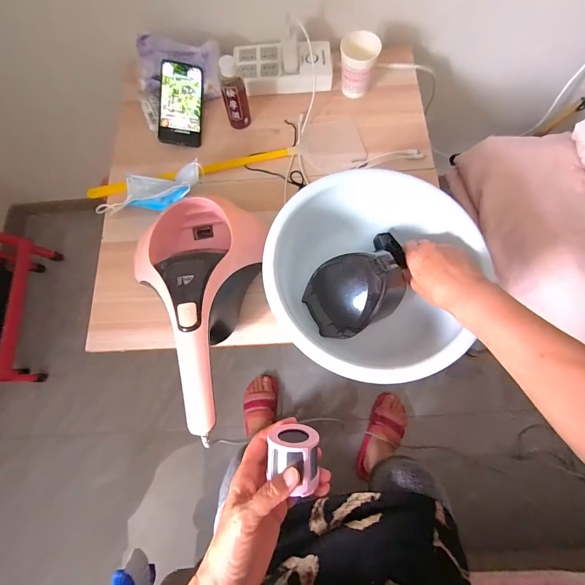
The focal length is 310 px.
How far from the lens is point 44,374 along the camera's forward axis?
111.5 centimetres

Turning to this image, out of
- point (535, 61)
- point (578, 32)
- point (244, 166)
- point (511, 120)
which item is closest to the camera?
point (244, 166)

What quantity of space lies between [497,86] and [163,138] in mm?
810

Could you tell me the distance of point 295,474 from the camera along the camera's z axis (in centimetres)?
29.0

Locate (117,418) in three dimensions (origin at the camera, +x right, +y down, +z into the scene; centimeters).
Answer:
(-61.1, 43.8, 108.7)

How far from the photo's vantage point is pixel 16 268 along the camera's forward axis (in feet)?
3.354

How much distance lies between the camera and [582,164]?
64.1 cm

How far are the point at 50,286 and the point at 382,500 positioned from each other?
131.0 cm

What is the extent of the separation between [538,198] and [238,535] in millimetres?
736

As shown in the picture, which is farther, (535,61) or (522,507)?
(522,507)

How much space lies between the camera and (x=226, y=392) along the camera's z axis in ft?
3.534

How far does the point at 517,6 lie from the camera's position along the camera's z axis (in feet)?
2.189

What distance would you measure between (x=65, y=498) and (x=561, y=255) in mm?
1516

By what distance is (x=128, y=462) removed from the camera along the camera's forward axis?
1.046 metres

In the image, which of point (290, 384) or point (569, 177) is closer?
point (569, 177)

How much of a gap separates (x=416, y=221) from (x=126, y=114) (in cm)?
58.2

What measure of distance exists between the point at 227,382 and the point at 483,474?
86.4 centimetres

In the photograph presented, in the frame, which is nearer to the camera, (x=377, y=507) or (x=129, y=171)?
(x=377, y=507)

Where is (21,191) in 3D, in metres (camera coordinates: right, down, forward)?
(-0.992, -0.370, 1.139)

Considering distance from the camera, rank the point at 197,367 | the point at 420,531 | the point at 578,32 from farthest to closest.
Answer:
1. the point at 578,32
2. the point at 420,531
3. the point at 197,367

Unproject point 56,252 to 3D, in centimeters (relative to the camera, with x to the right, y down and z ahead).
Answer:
(-88.9, -15.1, 117.4)

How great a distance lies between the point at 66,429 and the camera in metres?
1.101

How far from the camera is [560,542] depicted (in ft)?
2.611
